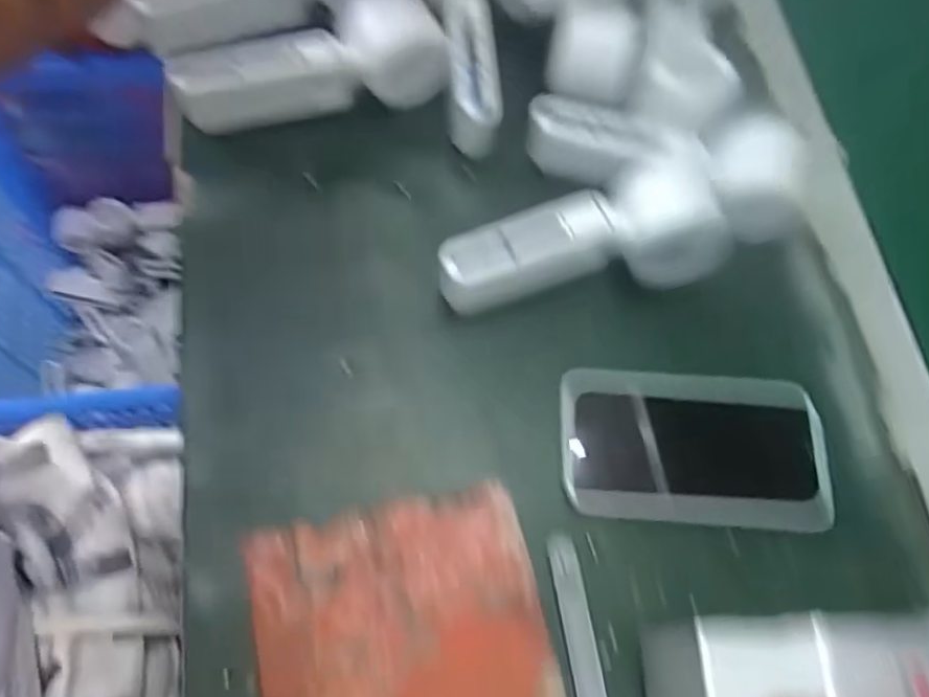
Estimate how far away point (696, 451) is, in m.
0.377
